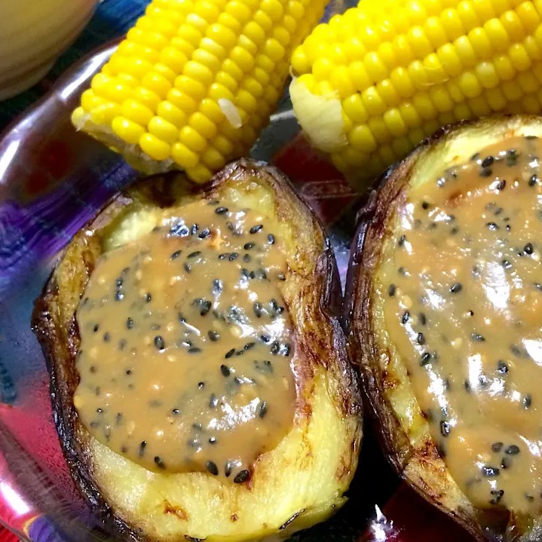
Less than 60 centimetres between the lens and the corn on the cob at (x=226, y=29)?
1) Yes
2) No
1) Yes
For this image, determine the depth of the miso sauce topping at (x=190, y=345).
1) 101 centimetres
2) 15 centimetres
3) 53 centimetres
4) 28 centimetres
4) 28 centimetres
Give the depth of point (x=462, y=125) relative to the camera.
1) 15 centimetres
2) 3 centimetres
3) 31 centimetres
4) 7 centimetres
3) 31 centimetres
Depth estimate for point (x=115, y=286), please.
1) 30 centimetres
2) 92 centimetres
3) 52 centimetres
1) 30 centimetres
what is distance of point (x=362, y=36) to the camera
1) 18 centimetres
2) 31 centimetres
2) 31 centimetres
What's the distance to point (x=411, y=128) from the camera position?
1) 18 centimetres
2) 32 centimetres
2) 32 centimetres
